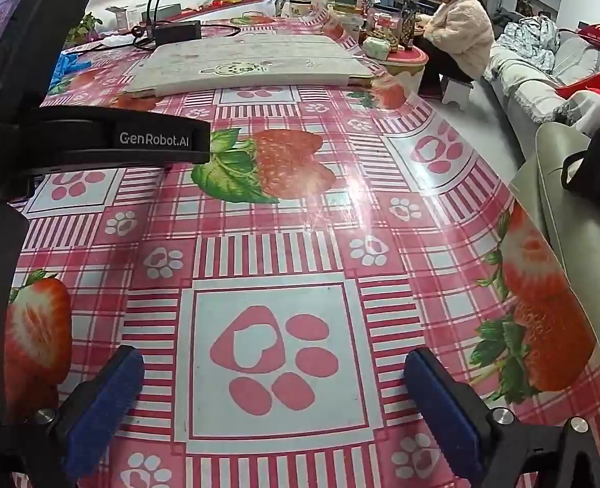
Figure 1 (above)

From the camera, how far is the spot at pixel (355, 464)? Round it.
It's about 3 inches away.

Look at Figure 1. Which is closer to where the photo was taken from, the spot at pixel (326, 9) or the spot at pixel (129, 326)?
Going with the spot at pixel (129, 326).

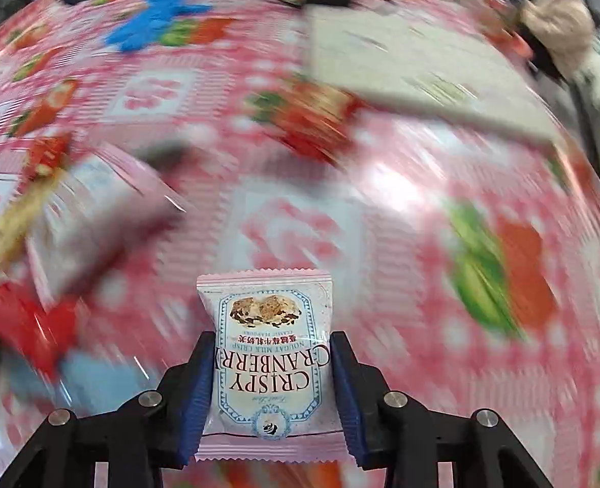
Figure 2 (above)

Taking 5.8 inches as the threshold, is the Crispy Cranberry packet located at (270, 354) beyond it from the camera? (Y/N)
N

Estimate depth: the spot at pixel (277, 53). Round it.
Roughly 9 inches from the viewpoint.

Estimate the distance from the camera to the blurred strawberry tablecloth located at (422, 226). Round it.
6 inches or so.

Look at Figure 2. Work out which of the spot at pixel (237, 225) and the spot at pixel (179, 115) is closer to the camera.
The spot at pixel (237, 225) is in front.

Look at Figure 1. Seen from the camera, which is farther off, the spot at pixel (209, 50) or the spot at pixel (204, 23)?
The spot at pixel (204, 23) sits farther back.

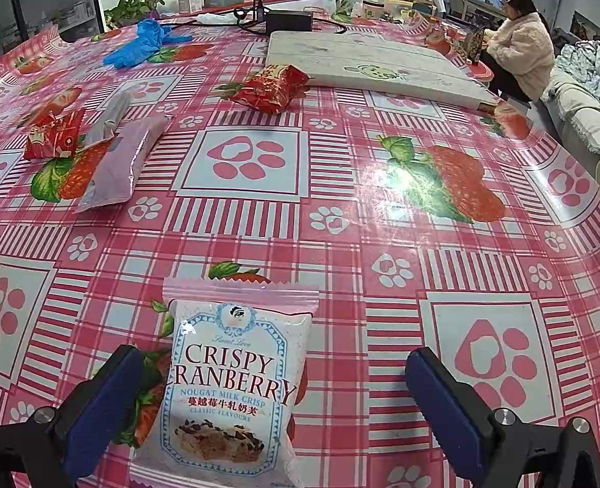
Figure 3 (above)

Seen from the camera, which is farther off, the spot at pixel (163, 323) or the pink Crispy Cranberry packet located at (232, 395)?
That would be the spot at pixel (163, 323).

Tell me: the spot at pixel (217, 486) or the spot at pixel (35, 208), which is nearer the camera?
That's the spot at pixel (217, 486).

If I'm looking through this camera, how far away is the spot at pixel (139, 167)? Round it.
About 6 inches.

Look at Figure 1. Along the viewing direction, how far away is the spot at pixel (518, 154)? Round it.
The spot at pixel (518, 154) sits about 55 inches away.

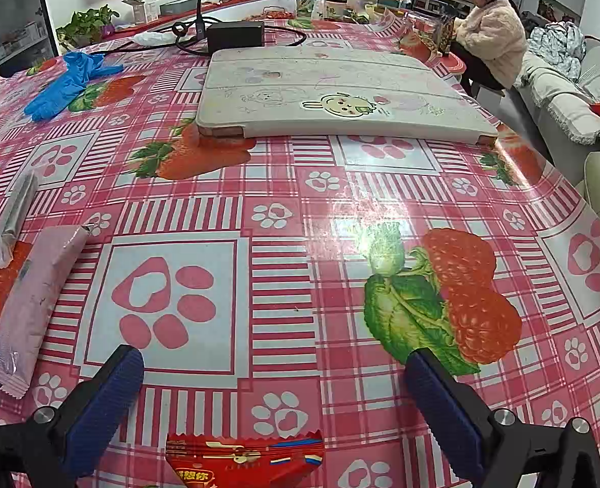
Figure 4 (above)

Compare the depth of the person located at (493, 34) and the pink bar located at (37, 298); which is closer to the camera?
The pink bar is nearer.

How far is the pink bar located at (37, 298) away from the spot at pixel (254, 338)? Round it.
They're about 4 inches apart.

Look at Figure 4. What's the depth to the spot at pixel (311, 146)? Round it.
8 inches from the camera.

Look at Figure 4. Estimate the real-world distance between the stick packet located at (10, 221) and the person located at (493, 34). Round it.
I get 72 inches.

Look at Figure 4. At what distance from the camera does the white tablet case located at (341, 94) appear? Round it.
Roughly 9 inches.

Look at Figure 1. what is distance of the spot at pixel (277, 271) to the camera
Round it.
Around 5 inches.

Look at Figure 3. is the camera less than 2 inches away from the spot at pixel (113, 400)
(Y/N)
N

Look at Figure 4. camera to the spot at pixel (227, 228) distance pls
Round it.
6 inches or so.

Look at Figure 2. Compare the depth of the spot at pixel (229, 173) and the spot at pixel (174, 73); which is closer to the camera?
Going with the spot at pixel (229, 173).

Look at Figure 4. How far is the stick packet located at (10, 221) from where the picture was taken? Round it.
Looks like 5 inches.

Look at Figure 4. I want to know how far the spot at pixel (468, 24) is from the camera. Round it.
Close to 48 inches.

